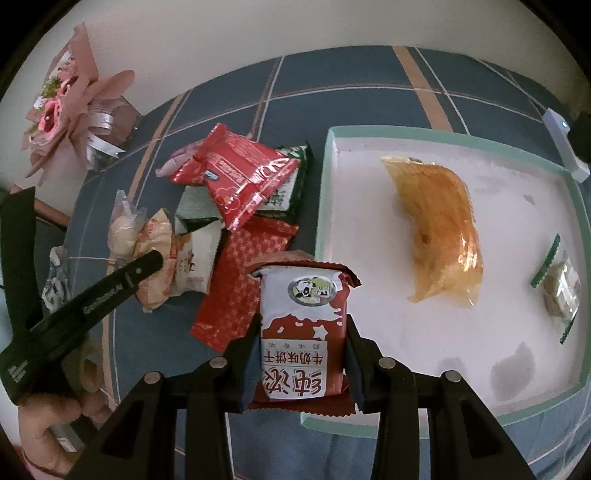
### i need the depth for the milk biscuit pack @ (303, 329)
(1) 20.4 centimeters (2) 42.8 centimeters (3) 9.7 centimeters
(3)

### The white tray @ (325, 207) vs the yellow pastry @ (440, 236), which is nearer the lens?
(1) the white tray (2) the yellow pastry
(2)

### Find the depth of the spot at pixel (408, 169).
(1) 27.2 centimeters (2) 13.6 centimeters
(2)

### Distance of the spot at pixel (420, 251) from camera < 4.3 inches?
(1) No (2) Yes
(1)

